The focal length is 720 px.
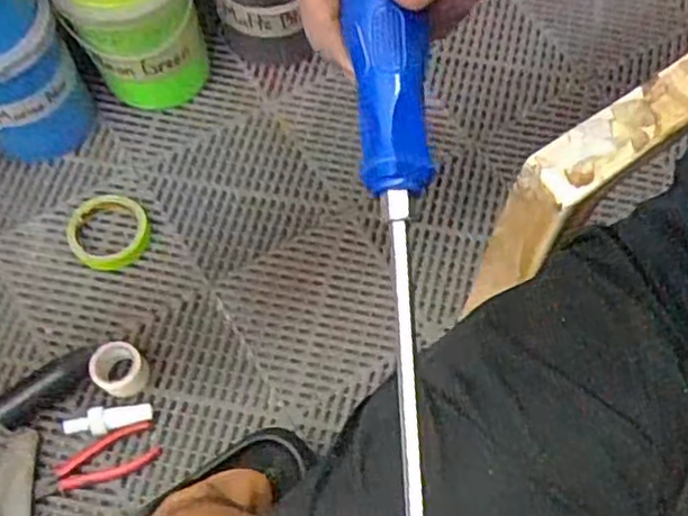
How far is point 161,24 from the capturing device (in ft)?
3.070

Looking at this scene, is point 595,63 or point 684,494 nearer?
point 684,494

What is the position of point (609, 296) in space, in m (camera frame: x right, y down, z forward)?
(0.140, 0.020, 0.369)

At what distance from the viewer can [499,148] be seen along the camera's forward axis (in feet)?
3.201

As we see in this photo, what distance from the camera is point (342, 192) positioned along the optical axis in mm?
953

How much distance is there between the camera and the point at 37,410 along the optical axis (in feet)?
2.771

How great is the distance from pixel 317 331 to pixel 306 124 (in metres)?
0.298

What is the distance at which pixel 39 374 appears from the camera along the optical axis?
83.9 cm

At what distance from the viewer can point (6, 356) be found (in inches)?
35.04

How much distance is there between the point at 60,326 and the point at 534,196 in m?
0.659

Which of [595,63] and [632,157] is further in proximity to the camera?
[595,63]

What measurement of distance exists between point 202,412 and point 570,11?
752mm

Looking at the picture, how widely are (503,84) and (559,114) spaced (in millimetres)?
91

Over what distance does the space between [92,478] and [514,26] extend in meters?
0.806

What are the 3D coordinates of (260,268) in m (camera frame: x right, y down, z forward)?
(-0.101, 0.016, 0.924)

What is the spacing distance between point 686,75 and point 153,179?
719mm

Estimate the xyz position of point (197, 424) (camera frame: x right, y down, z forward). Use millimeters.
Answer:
(-165, 191, 831)

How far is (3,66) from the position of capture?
90.2 centimetres

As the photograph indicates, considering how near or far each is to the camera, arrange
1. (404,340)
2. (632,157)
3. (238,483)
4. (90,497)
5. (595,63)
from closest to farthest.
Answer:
1. (404,340)
2. (632,157)
3. (238,483)
4. (90,497)
5. (595,63)

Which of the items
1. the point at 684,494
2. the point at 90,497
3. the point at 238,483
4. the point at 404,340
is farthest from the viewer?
the point at 90,497

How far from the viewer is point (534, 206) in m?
0.436

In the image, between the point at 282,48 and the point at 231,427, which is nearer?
the point at 231,427

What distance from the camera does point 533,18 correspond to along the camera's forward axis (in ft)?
3.462
